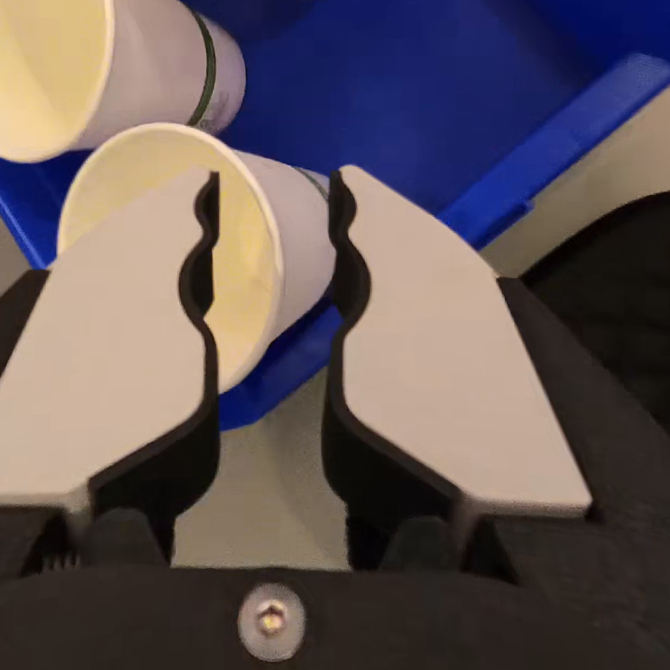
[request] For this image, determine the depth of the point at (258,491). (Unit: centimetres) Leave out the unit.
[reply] 33
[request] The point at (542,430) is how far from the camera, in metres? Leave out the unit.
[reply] 0.08
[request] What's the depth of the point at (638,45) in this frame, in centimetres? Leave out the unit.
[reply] 18
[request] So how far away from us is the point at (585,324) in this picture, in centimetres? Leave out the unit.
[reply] 23
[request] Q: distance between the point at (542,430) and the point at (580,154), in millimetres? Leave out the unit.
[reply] 138
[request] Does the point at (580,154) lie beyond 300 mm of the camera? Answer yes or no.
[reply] no
